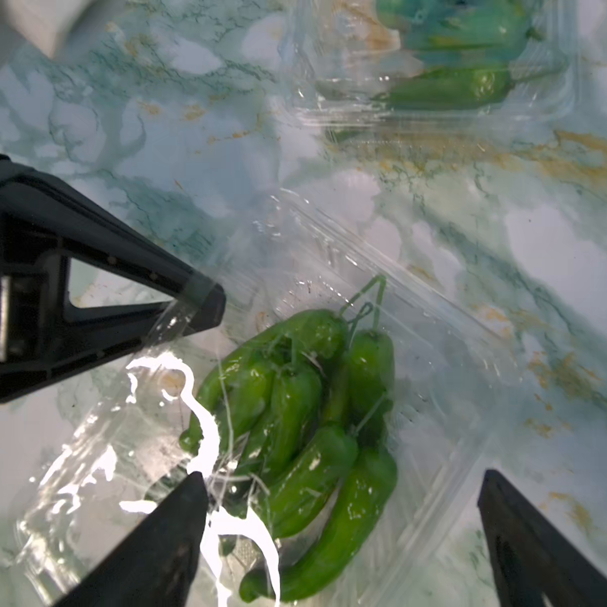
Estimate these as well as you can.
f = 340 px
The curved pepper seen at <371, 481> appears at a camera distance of 15.1 centimeters.
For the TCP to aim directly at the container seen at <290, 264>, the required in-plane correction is 2.7 centimeters left and 1.3 centimeters up.
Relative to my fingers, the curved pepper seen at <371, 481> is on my right.
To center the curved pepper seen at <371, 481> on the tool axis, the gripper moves 1.6 centimeters right and 4.8 centimeters down.
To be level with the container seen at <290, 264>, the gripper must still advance 12.8 centimeters.
